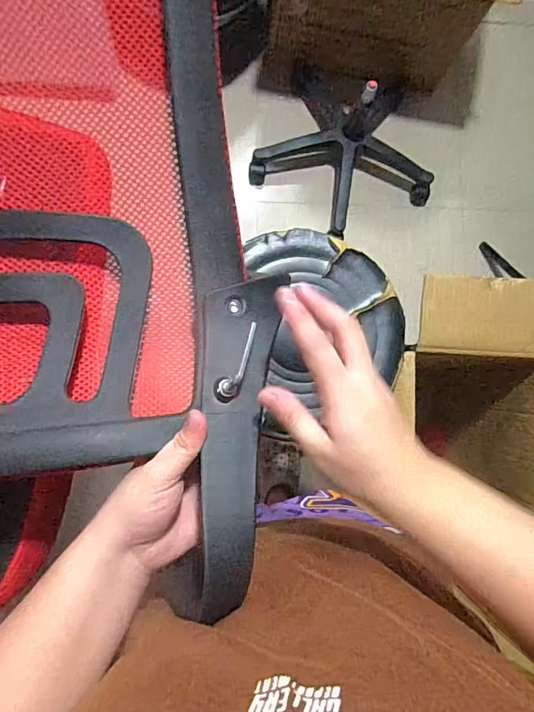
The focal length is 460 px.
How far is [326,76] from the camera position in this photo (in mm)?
1223

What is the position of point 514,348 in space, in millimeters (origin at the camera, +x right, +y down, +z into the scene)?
(402, -12, 742)

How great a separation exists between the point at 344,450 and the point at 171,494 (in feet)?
0.38

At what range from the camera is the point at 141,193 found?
58.3 cm

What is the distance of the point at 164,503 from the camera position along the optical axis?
29.7cm

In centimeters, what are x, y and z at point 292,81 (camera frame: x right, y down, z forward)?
(6.7, -73.5, 122.4)

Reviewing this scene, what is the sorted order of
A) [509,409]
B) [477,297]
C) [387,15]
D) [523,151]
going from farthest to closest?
[523,151]
[387,15]
[509,409]
[477,297]

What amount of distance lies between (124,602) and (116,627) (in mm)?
14

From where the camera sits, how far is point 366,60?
3.940 feet

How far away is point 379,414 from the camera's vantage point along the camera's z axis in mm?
283

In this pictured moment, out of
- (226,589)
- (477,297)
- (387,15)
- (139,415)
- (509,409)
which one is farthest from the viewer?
(387,15)

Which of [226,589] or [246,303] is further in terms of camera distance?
[246,303]

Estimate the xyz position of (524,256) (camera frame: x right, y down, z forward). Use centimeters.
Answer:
(73.3, -28.5, 130.5)

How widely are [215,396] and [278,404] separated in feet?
0.17

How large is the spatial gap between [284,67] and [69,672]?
1.33 meters

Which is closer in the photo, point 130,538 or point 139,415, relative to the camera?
point 130,538

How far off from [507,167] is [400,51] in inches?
16.63

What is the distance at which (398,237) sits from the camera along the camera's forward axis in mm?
1294

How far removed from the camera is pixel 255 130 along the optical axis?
49.05 inches

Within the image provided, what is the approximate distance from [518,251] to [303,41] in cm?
81.6

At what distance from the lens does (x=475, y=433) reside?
3.142 ft

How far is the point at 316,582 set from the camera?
28.8 centimetres

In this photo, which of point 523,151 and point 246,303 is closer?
point 246,303
